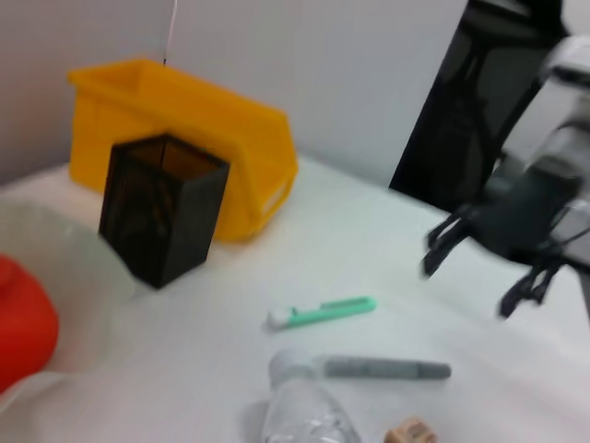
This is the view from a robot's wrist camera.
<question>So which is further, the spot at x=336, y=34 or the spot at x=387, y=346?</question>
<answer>the spot at x=336, y=34</answer>
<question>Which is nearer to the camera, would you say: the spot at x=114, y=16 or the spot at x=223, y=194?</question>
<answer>the spot at x=223, y=194</answer>
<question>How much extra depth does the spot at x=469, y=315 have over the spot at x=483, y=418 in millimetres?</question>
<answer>135 millimeters</answer>
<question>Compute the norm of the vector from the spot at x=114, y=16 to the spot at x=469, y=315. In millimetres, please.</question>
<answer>541 millimeters</answer>
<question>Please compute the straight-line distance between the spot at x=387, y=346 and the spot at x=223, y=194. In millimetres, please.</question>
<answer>197 millimeters</answer>
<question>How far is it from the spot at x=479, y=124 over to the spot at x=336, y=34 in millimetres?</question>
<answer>917 millimeters</answer>
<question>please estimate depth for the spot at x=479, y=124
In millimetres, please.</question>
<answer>1591 millimeters</answer>
